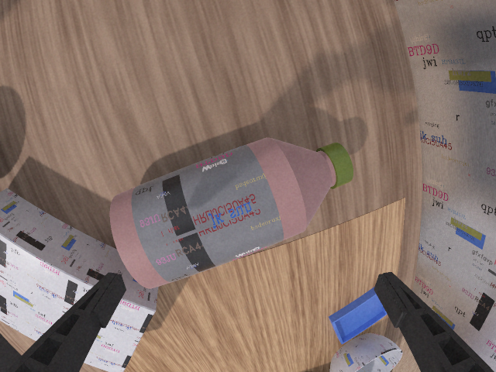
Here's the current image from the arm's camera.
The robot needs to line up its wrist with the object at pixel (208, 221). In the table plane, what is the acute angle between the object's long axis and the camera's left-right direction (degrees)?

18 degrees

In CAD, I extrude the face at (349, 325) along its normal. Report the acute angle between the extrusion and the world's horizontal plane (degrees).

90 degrees

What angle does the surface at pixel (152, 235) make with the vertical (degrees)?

65 degrees

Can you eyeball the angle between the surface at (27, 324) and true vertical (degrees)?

90 degrees

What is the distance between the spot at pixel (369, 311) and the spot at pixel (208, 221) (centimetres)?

28 cm

